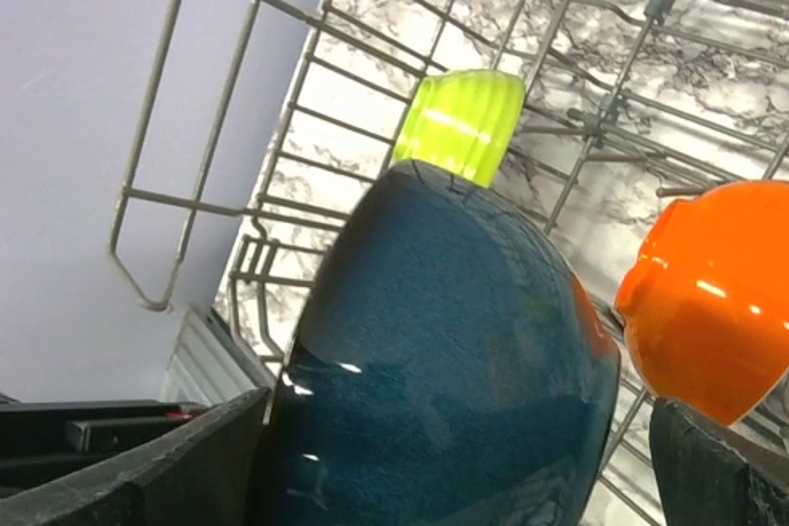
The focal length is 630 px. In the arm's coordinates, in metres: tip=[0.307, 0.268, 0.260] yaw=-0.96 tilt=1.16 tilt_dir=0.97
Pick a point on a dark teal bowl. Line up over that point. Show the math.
Dark teal bowl: at (435, 422)
Where the gripper would land: (463, 412)
Offset right in the image ≈ 0.016 m, after correcting for the viewing angle (in raw pixels, the point is left of the landing spot)
Offset up in the image ≈ -0.003 m
Image right, in the arm's axes = (cos(yaw), sin(yaw)) = (cos(-0.96), sin(-0.96)) = (0.574, -0.819)
Image up, in the arm's axes = (-sin(yaw), cos(yaw)) = (0.819, 0.574)
Move = offset right × image right + offset up × image up = 0.016 × (0.574, -0.819) + (-0.003) × (0.819, 0.574) = (0.007, -0.015) m
Target = tip + move = (0.307, 0.268) + (0.007, -0.015) = (0.314, 0.253) m
Length of the move = √(0.007² + (-0.015)²) = 0.017 m
Lined up before moving (within 0.02 m)? 0.017 < 0.02, so yes
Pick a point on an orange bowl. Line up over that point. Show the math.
Orange bowl: at (740, 294)
Where the gripper would land: (463, 412)
Offset right in the image ≈ 0.028 m
Offset up in the image ≈ 0.044 m
Image right, in the arm's axes = (cos(yaw), sin(yaw)) = (cos(-0.96), sin(-0.96)) = (0.574, -0.819)
Image up, in the arm's axes = (-sin(yaw), cos(yaw)) = (0.819, 0.574)
Move = offset right × image right + offset up × image up = 0.028 × (0.574, -0.819) + 0.044 × (0.819, 0.574) = (0.052, 0.002) m
Target = tip + move = (0.307, 0.268) + (0.052, 0.002) = (0.359, 0.270) m
Length of the move = √(0.052² + 0.002²) = 0.052 m
Lined up before moving (within 0.02 m)? 0.052 ≥ 0.02, so no
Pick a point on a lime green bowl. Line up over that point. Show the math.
Lime green bowl: at (459, 117)
Where the gripper would land: (463, 412)
Offset right in the image ≈ -0.125 m
Offset up in the image ≈ 0.173 m
Image right, in the arm's axes = (cos(yaw), sin(yaw)) = (cos(-0.96), sin(-0.96)) = (0.574, -0.819)
Image up, in the arm's axes = (-sin(yaw), cos(yaw)) = (0.819, 0.574)
Move = offset right × image right + offset up × image up = -0.125 × (0.574, -0.819) + 0.173 × (0.819, 0.574) = (0.070, 0.202) m
Target = tip + move = (0.307, 0.268) + (0.070, 0.202) = (0.377, 0.470) m
Length of the move = √(0.070² + 0.202²) = 0.214 m
Lined up before moving (within 0.02 m)? 0.214 ≥ 0.02, so no
